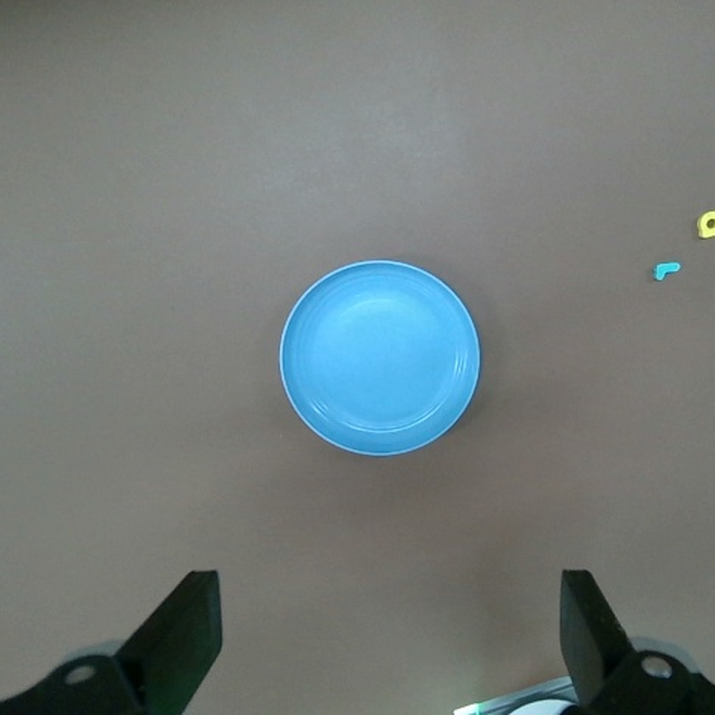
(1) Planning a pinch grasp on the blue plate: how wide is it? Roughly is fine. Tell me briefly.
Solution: The breadth of the blue plate is about 20 cm.
